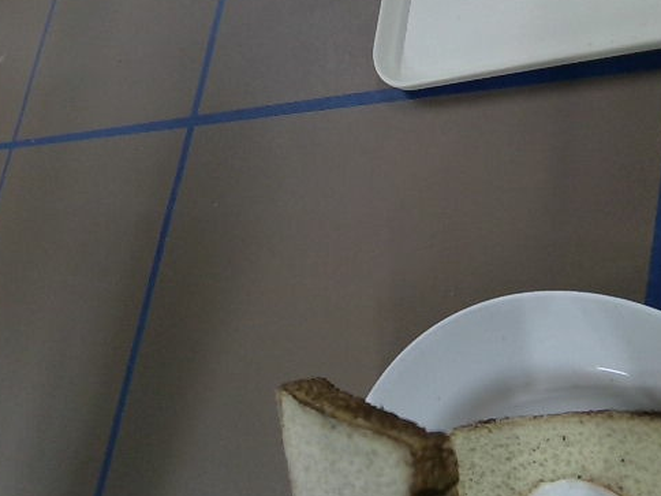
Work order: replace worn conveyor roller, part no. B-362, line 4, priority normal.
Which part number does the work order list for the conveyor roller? B-362
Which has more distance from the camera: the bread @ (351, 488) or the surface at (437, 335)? the surface at (437, 335)
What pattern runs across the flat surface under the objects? crossing blue lines
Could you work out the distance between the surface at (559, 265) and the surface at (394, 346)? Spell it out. four inches
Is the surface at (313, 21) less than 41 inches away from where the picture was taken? yes
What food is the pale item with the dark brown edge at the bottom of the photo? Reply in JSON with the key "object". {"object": "bread"}
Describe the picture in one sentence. Pieces of bread and a round white dish sit at the bottom of a brownish surface crossed by blue lines, with part of a white tray at the top right.
